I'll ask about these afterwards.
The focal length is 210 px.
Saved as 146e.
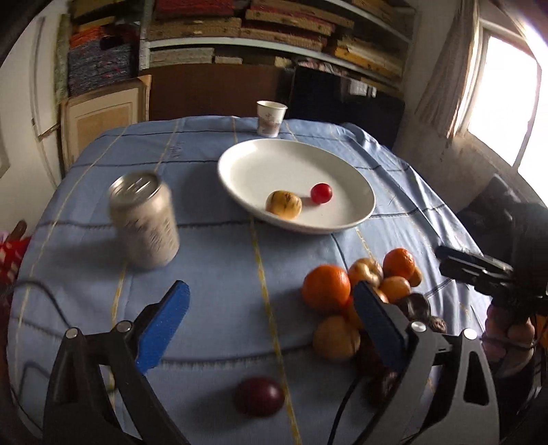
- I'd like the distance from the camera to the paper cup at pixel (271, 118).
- 18.1 inches
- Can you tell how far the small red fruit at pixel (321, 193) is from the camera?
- 11.9 inches
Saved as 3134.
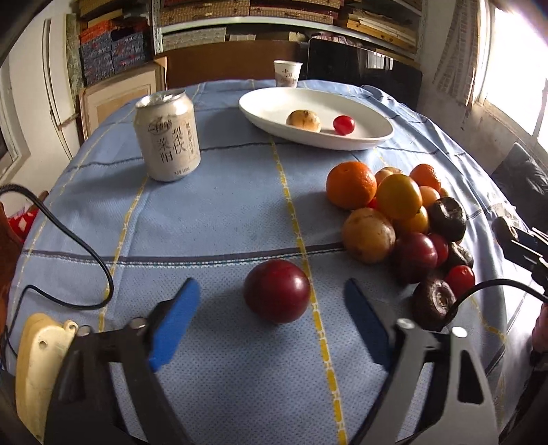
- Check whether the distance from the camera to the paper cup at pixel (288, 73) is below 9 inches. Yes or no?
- no
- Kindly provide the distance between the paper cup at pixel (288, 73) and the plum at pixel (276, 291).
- 20.5 inches
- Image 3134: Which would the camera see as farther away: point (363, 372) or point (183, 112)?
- point (183, 112)
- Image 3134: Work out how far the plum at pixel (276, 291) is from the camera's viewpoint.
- 4.2 inches
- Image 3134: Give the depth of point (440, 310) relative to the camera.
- 4.1 inches
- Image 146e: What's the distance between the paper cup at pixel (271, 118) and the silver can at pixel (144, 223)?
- 16.2 inches
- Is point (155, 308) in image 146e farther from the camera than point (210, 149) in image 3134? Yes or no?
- no
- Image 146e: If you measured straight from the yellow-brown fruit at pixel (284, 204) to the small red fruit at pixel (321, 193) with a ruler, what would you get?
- 3.4 inches
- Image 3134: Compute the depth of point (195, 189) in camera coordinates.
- 7.9 inches
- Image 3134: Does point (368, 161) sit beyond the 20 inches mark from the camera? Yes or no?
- no
